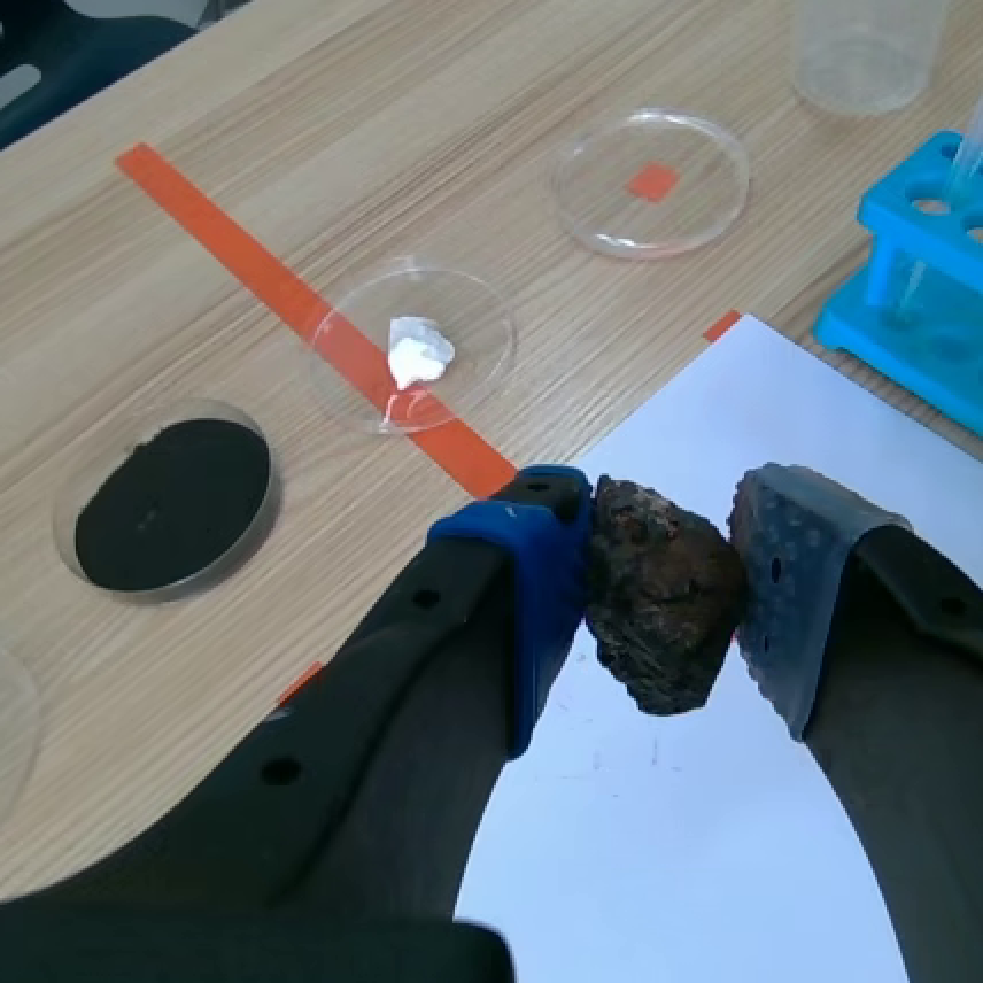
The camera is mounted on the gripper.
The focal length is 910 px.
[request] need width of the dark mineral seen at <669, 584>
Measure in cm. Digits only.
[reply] 2.4
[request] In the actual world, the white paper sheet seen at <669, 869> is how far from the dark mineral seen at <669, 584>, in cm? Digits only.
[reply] 16.7
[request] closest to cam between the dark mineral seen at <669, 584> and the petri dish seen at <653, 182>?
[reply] dark mineral
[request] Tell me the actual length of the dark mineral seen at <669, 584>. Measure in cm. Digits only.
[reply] 3.4
